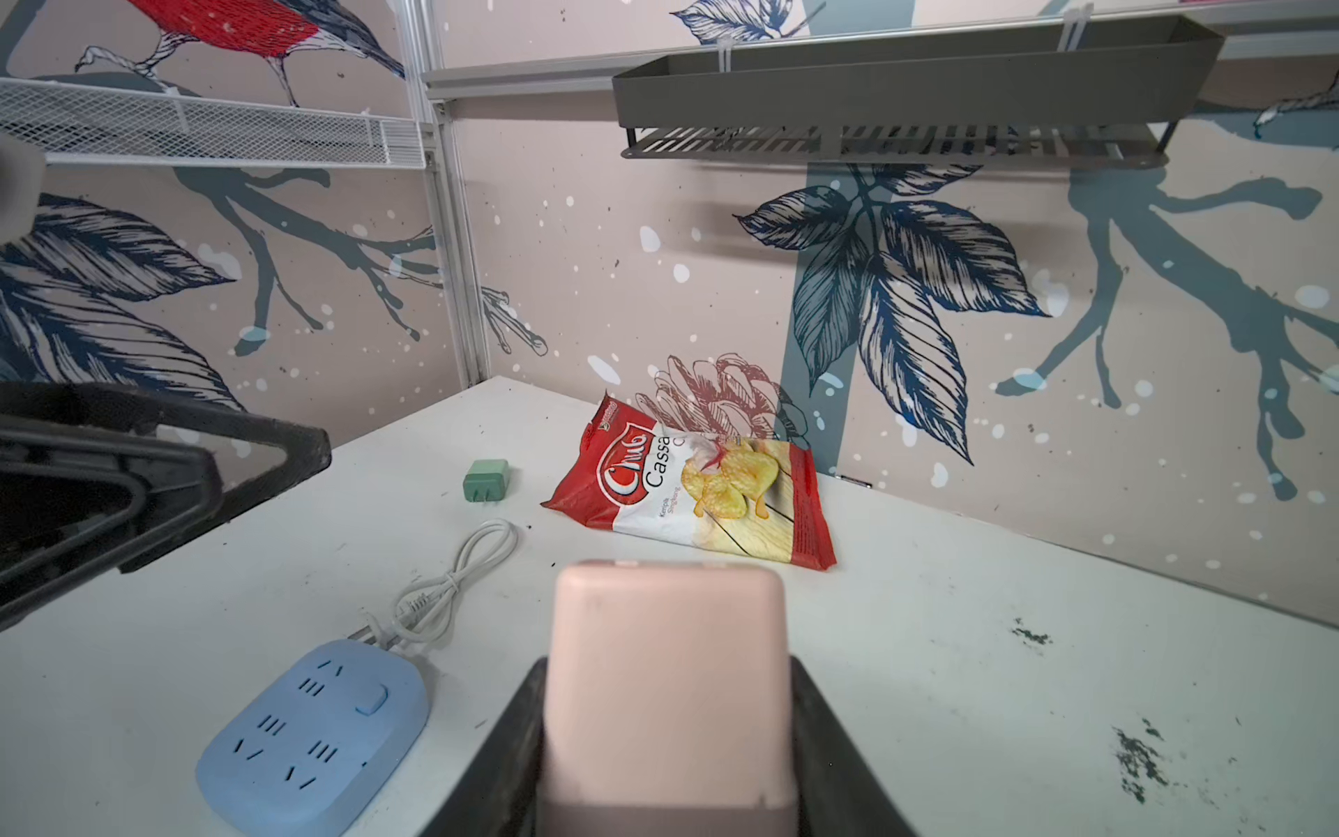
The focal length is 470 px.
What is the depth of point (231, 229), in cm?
54.2
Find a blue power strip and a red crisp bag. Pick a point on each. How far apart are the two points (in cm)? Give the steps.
Blue power strip: pixel (304, 757), depth ≈ 27.2 cm
Red crisp bag: pixel (727, 495), depth ≈ 47.5 cm
Gap in the image plane ≈ 29.2 cm
Depth gap = 47.5 − 27.2 = 20.3 cm
Total distance = √(gap in the image plane² + depth gap²) = √(29.2² + 20.3²) = 35.6 cm
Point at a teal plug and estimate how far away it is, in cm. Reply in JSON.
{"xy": [485, 478], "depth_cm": 52.0}
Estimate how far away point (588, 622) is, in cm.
7.7
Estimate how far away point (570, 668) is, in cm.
7.5
